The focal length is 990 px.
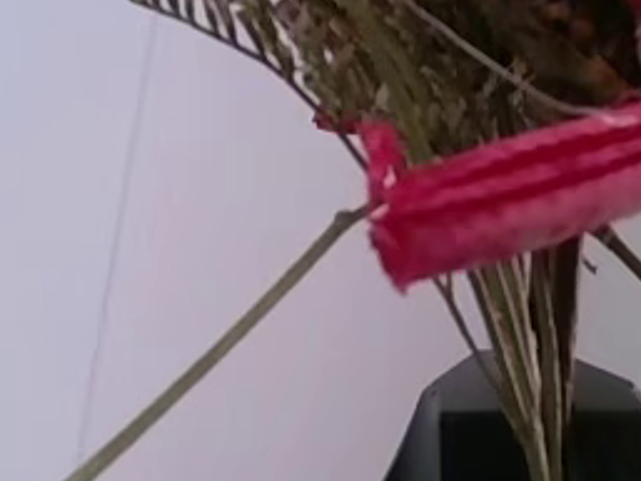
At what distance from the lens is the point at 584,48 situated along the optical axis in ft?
0.267

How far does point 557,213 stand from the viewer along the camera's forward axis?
64mm

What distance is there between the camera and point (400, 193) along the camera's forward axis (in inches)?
2.48

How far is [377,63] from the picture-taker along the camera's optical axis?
0.089m

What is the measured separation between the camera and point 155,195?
2.775 feet

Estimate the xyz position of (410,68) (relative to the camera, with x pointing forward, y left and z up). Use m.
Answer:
(0.086, -0.008, 0.015)

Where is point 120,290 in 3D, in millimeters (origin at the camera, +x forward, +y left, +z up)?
(823, 160, -42)

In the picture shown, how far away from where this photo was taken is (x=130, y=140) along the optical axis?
0.813 meters

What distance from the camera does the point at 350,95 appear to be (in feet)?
0.297

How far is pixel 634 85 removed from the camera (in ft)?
0.261

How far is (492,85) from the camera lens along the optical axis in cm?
8.2

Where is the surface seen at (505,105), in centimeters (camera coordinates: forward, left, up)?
(8.0, -1.5, 1.1)
